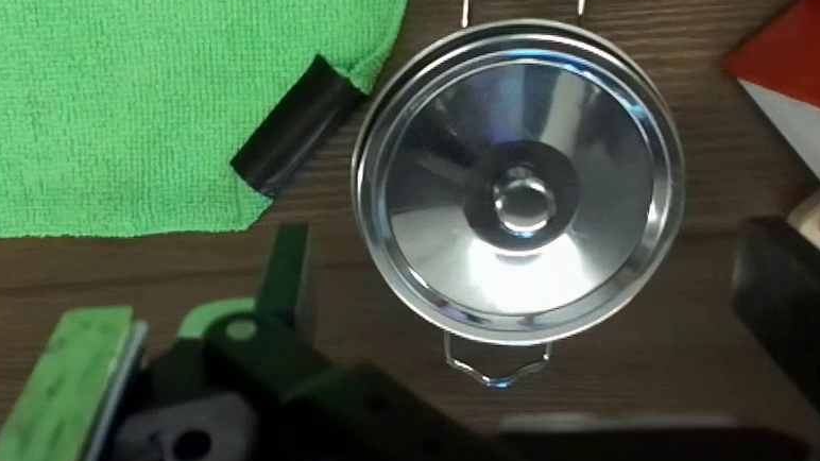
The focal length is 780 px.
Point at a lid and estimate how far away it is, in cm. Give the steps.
Location: (517, 184)
Edge pixels: (371, 251), (667, 111)
Apparent span = √((667 − 371)² + (251 − 111)²) = 327 px
Actual span ≈ 10.0 cm
Distance from the camera = focal length × actual span ÷ apparent span = 780 × 10.0 ÷ 327 = 23.9 cm
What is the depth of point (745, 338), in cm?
28.9
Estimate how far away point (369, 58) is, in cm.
25.7
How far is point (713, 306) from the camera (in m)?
0.286
